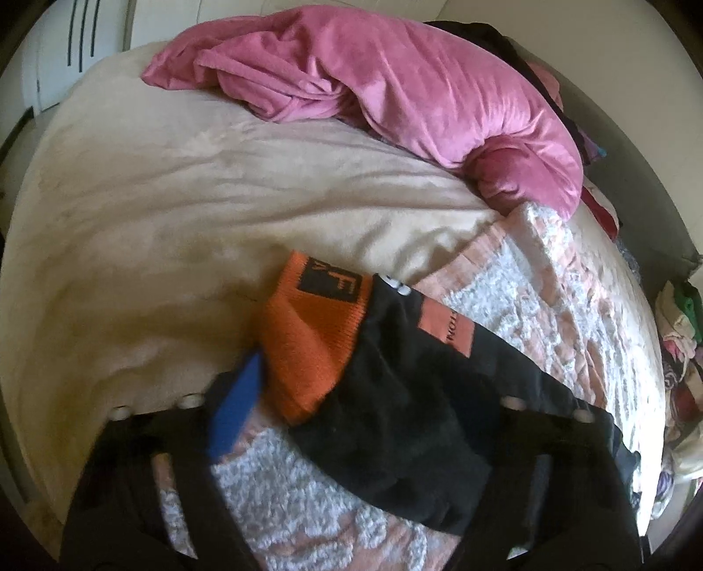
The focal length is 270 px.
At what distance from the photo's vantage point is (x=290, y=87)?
21.3 centimetres

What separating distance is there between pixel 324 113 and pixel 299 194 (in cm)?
14.9

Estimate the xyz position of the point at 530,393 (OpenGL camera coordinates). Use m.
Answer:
(0.125, -0.079, -0.146)

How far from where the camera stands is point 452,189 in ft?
0.96

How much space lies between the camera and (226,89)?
21.3 cm

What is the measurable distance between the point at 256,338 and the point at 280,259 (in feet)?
0.16

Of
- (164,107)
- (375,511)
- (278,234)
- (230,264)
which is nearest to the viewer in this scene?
(375,511)

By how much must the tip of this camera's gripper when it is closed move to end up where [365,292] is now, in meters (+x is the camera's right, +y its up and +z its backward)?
(0.008, 0.028, -0.010)

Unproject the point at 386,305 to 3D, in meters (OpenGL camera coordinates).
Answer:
(0.019, -0.013, -0.140)

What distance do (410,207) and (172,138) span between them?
220 millimetres

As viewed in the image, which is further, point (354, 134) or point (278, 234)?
point (354, 134)

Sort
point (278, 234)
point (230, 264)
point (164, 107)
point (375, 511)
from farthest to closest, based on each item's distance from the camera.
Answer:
point (164, 107) → point (278, 234) → point (230, 264) → point (375, 511)

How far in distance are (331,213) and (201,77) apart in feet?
0.80

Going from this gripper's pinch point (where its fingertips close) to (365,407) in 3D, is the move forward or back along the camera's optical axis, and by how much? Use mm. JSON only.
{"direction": "back", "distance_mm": 20}

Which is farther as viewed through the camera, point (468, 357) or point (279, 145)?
point (279, 145)

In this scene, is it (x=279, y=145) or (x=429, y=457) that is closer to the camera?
(x=429, y=457)

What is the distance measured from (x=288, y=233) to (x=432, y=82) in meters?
0.22

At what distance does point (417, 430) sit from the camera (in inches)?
4.45

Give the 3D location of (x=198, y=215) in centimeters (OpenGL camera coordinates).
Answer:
(-9.1, 3.9, -14.1)

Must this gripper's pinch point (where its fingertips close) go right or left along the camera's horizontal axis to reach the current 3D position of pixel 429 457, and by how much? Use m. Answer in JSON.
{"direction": "right", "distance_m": 0.038}

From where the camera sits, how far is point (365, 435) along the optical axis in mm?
104

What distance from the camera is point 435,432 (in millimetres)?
115

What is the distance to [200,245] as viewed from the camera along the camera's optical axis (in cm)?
13.1

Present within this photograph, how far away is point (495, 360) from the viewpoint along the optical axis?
0.503 feet

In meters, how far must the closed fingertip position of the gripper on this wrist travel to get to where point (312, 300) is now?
0.03

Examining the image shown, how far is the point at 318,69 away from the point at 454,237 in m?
0.20

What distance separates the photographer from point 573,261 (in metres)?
0.32
